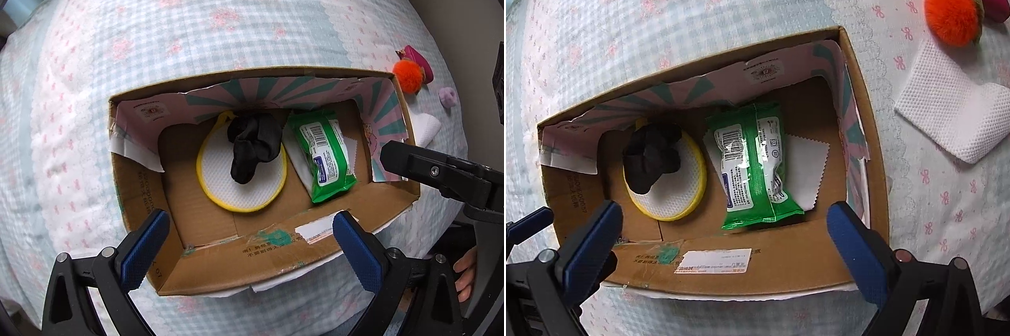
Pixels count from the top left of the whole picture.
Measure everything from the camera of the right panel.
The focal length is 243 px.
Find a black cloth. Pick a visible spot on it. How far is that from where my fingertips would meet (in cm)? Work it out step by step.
Where the fingertips would meet: pixel (725, 202), depth ≈ 12.9 cm
Black cloth: pixel (654, 157), depth ≈ 22.2 cm
Forward = object depth - fingertip depth = 22.2 - 12.9 = 9.3 cm
Right of the fingertips ≈ -6.6 cm
Down from the fingertips ≈ -1.5 cm
Straight-line distance = sqrt(forward^2 + right^2 + down^2) = sqrt(9.3^2 + (-6.6)^2 + (-1.5)^2) = 11.5 cm
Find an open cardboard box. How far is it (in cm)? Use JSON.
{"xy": [868, 142], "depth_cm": 12.5}
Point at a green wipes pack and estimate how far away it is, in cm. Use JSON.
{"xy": [754, 165], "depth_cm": 20.5}
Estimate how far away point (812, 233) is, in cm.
19.1
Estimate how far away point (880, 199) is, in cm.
12.1
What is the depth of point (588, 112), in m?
0.20
